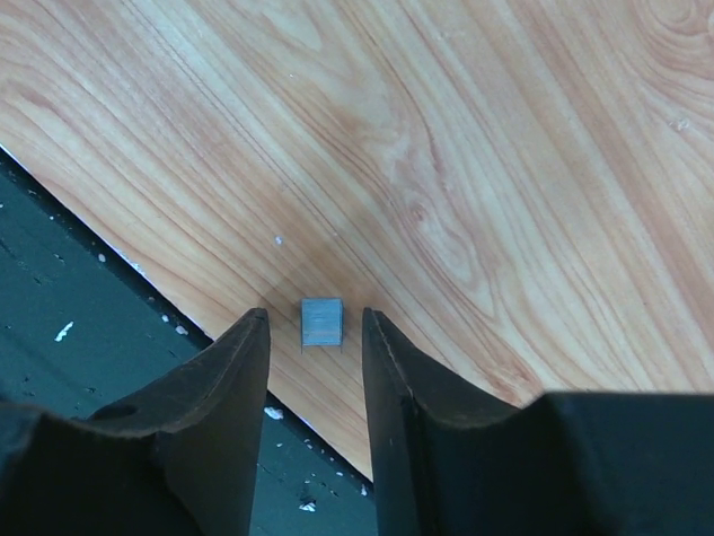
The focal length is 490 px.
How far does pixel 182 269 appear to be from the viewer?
141mm

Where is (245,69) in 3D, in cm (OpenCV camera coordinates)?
(-2.9, -5.2, 12.3)

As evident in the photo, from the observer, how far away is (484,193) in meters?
0.143

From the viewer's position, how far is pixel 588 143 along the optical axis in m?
0.141

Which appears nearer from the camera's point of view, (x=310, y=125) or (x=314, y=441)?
(x=310, y=125)

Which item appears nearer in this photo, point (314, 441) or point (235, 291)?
point (235, 291)

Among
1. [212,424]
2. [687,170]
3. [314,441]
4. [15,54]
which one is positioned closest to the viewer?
[212,424]

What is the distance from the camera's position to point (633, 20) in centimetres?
13.0

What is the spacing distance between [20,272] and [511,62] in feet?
0.493

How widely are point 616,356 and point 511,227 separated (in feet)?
0.203

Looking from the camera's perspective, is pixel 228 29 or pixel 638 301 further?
pixel 638 301

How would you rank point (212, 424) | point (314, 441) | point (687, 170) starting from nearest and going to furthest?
point (212, 424) < point (687, 170) < point (314, 441)

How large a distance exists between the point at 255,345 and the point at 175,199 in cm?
5.0

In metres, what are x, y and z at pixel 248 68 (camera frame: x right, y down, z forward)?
(-0.028, -0.052, 0.124)

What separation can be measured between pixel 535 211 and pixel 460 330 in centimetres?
4.3

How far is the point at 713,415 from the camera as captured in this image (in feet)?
0.115

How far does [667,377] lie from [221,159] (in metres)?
0.164

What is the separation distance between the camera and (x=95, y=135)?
12.5 cm

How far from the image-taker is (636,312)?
0.535ft

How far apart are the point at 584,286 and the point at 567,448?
137 mm

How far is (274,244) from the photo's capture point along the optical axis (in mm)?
142

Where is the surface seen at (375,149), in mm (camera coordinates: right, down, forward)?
(5, -33, 135)

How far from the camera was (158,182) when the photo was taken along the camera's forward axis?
0.430 feet
